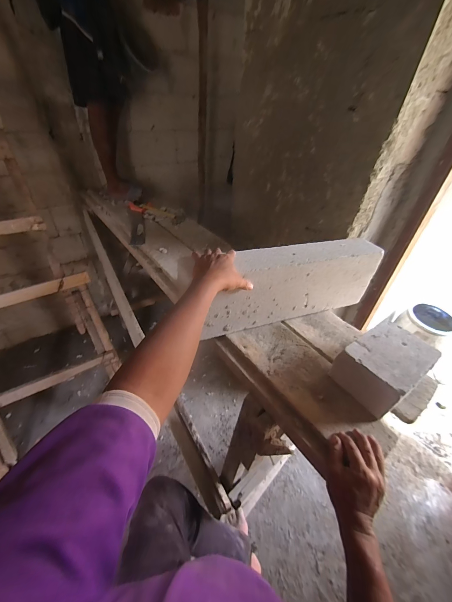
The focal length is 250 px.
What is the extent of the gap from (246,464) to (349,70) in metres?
1.125

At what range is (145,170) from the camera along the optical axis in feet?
5.548

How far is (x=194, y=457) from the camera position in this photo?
2.941ft

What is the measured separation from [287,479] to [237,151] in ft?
5.345

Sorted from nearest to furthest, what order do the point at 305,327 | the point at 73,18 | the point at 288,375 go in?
the point at 288,375 → the point at 305,327 → the point at 73,18

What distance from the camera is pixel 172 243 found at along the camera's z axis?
105.9cm

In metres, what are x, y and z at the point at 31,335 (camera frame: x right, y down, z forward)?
(-1.484, 0.263, 1.889)

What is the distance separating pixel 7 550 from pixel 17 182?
122.2 centimetres

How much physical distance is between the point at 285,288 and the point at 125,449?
51.3 cm

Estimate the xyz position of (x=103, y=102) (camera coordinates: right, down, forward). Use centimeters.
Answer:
(-53.9, -87.2, 108.7)

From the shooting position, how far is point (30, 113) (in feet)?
3.895

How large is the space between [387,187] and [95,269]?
1.820 meters

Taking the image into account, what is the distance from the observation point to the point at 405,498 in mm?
1191

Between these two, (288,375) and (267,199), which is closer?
(288,375)

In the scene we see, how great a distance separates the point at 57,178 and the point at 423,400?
74.18 inches

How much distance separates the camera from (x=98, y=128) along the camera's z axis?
1.159m

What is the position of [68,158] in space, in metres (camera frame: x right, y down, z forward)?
(-0.869, -0.786, 1.367)

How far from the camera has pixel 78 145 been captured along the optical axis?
1.351 meters

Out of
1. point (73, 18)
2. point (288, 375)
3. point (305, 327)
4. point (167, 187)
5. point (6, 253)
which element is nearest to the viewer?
point (288, 375)

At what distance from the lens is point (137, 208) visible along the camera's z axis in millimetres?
1266

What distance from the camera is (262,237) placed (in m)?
1.227

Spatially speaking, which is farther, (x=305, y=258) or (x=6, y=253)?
(x=6, y=253)

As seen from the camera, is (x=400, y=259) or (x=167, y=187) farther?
(x=167, y=187)
